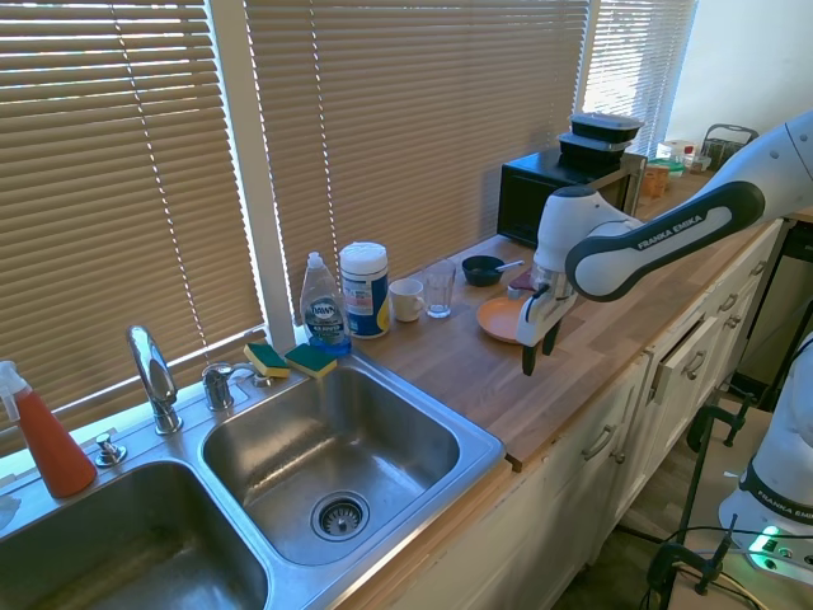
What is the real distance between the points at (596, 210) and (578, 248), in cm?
9.6
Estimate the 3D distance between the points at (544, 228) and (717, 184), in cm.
25.8
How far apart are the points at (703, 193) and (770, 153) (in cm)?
8.4
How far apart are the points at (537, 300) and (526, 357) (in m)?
0.14
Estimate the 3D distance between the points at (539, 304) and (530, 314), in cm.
2.3
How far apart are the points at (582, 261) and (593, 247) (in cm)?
2.5
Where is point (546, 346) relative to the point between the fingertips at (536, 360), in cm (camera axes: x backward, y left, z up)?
-2.1, -2.6, 2.6
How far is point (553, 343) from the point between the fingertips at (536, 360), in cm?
4.8
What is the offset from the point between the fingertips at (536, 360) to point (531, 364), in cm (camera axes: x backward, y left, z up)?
5.4, 2.3, -0.1
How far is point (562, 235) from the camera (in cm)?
82.8
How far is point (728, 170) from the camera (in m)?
0.66
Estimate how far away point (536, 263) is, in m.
0.89
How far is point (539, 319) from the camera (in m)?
0.87
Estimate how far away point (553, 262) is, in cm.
85.9
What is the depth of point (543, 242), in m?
0.86
